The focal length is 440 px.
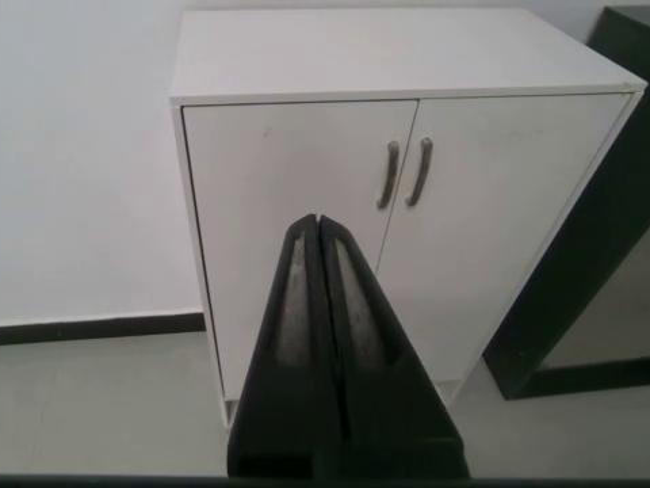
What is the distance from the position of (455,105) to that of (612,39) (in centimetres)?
49.0

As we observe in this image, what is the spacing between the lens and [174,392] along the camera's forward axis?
1.145 metres

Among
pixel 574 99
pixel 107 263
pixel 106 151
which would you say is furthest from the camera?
pixel 107 263

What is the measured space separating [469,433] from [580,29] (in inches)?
37.08

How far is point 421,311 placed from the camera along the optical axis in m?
0.857

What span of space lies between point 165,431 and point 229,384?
312 mm

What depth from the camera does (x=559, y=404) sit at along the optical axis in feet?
4.115

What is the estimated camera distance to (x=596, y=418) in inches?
48.84

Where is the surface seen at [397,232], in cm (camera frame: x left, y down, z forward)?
(-10.8, -1.7, 69.4)

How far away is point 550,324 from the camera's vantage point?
3.435 ft

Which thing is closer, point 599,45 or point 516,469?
point 599,45

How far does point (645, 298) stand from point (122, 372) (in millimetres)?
1257

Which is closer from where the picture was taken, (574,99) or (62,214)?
(574,99)

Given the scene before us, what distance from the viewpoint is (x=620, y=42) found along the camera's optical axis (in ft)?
2.707

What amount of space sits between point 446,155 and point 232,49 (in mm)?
315

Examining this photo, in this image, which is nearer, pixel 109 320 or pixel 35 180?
pixel 35 180

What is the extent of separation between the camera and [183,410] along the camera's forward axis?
1.117 metres

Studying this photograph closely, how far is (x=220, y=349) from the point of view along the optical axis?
2.643 ft

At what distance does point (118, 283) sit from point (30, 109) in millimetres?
488

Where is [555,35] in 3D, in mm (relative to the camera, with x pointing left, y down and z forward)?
(-347, -315, 708)

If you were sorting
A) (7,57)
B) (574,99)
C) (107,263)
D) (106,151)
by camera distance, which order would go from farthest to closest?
(107,263), (106,151), (7,57), (574,99)

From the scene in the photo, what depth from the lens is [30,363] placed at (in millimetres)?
1141

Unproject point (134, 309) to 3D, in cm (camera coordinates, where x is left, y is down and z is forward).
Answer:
(52.8, 18.2, 117.0)
